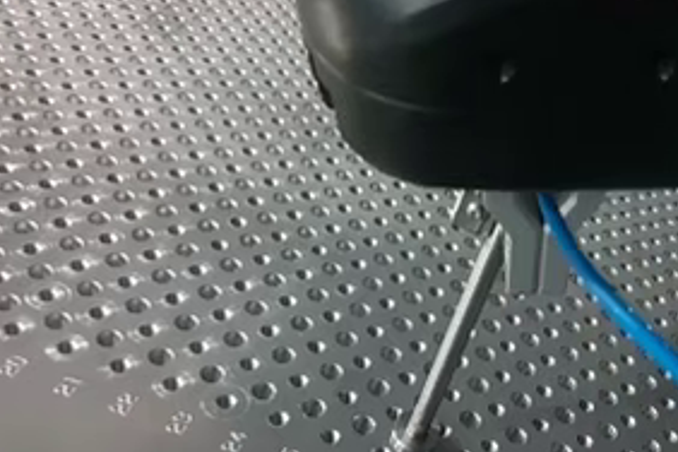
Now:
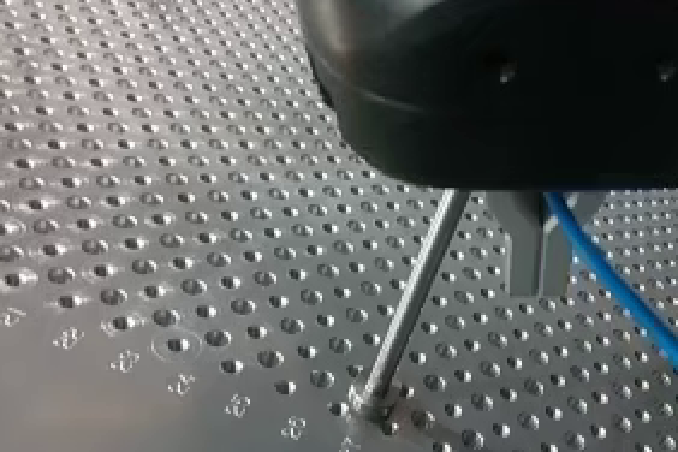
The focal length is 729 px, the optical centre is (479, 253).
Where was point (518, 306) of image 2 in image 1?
[543, 330]
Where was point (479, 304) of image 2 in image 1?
[506, 331]
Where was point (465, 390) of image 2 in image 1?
[499, 424]
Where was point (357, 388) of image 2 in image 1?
[398, 432]
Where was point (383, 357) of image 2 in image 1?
[426, 399]
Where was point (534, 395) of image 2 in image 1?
[566, 423]
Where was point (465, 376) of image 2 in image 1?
[498, 409]
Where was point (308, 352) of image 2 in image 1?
[349, 397]
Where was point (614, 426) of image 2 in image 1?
[643, 449]
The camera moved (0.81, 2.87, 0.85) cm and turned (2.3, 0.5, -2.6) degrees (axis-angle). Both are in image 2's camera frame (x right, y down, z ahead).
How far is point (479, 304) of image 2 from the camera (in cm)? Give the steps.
Match in image 1: (506, 331)
Lens distortion: small
Without the rotation = (506, 331) rotated by (-2.3, -0.5, 2.6) degrees = (496, 362)
Disparity in y = 362 − 304 = 58 px
Pixels from centre = 362 − 253 = 109 px
Depth = (focal length × move down − pixels from centre × move ahead) ÷ disparity = (729 × 2.87 − 109 × 0.85) ÷ 58 = (2092.23 − 92.65) ÷ 58 = 1999.58 ÷ 58 = 34.5 cm
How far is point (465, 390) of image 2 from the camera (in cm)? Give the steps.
Match in image 1: (499, 424)
Lens distortion: small
Without the rotation = (499, 424) rotated by (-2.3, -0.5, 2.6) degrees = (484, 456)
Disparity in y = 456 − 390 = 66 px
Pixels from centre = 456 − 253 = 203 px
Depth = (focal length × move down − pixels from centre × move ahead) ÷ disparity = (729 × 2.87 − 203 × 0.85) ÷ 66 = (2092.23 − 172.55) ÷ 66 = 1919.68 ÷ 66 = 29.1 cm
